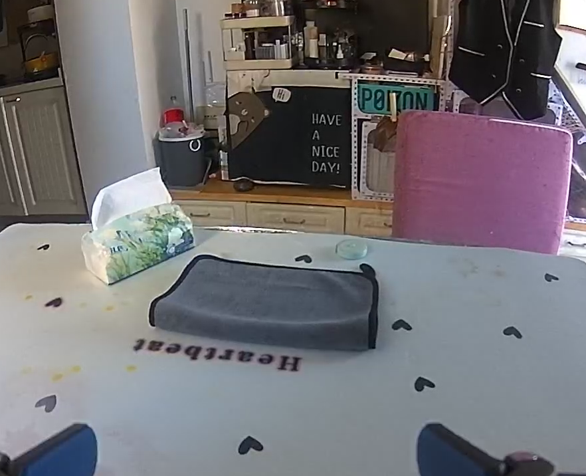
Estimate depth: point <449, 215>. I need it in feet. 6.6 feet
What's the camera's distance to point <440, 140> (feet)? 6.3 feet
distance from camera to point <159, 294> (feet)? 2.4 feet
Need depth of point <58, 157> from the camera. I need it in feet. 8.4 feet
